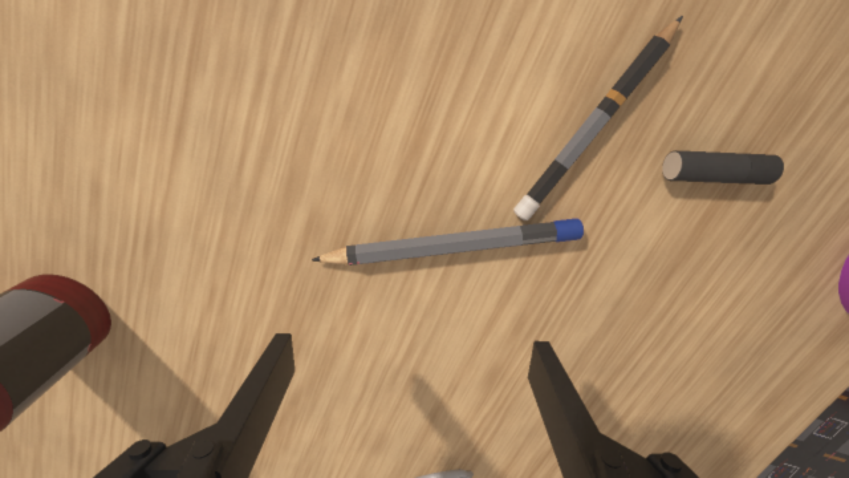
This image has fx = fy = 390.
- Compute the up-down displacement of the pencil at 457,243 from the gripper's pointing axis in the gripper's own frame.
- up: 2.1 cm
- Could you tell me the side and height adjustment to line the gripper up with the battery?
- right: 14.2 cm / up: 5.9 cm
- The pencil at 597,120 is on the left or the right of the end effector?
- right
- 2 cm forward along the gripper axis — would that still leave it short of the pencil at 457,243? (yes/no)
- yes
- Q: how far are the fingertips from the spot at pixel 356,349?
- 9.0 cm
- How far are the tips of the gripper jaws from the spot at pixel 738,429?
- 26.8 cm
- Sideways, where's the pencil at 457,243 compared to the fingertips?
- right: 2.1 cm
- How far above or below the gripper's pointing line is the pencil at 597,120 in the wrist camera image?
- up: 8.0 cm
